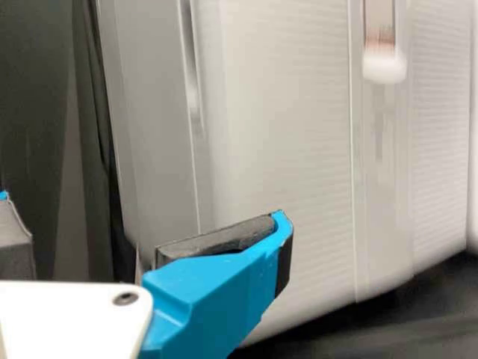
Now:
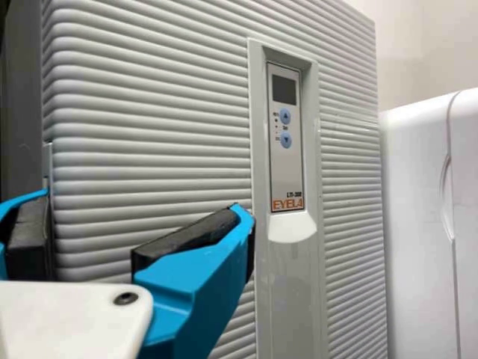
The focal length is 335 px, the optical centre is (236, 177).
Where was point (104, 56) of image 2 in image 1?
out of view
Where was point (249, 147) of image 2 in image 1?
out of view
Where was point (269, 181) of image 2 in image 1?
[363, 12]
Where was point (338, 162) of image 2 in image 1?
[429, 6]
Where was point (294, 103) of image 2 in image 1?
out of view
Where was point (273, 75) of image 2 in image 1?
out of view
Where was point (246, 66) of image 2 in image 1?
out of view
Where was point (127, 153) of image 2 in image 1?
out of view
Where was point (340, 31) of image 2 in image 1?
out of view
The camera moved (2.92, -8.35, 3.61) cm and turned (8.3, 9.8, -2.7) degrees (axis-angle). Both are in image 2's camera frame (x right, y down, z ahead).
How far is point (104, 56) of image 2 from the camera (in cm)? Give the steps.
Match in image 1: out of view, so can't triangulate
Estimated depth ~ 17.2 cm
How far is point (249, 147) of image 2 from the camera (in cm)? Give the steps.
Match in image 1: out of view, so can't triangulate
Estimated depth ~ 23.1 cm
